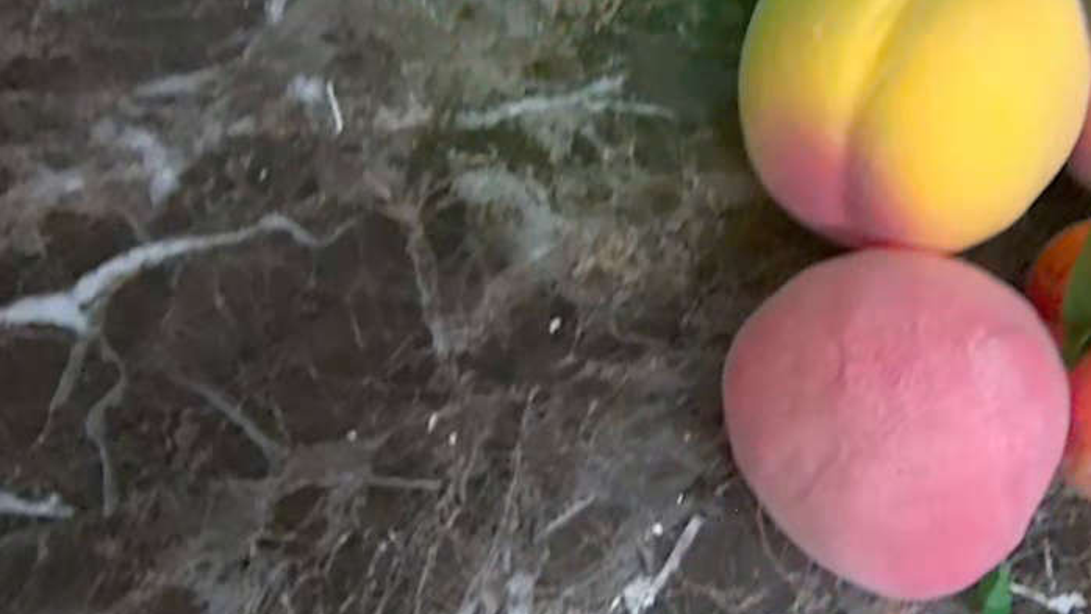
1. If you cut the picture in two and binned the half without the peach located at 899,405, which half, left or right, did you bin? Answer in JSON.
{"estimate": "left"}
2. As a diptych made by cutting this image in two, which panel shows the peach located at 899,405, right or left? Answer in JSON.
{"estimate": "right"}
